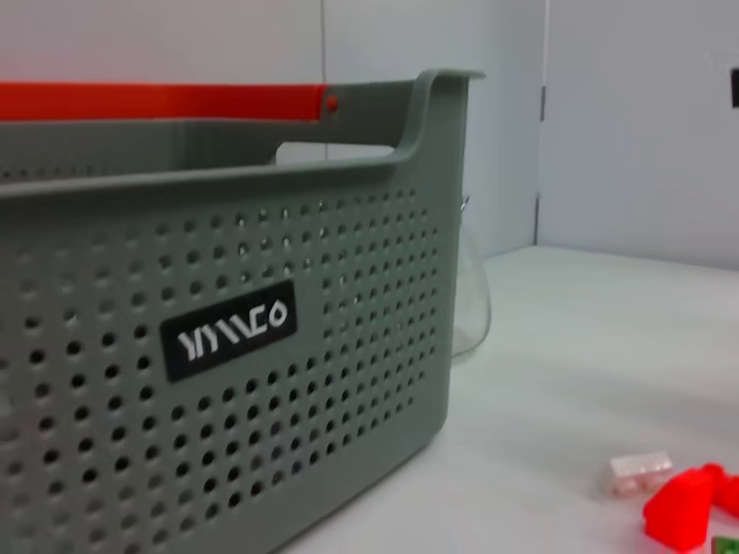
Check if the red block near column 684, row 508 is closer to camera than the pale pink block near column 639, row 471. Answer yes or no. yes
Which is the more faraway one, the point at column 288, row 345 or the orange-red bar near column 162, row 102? the orange-red bar near column 162, row 102
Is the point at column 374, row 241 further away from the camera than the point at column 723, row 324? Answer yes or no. no
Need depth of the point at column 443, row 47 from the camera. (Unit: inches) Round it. 29 inches
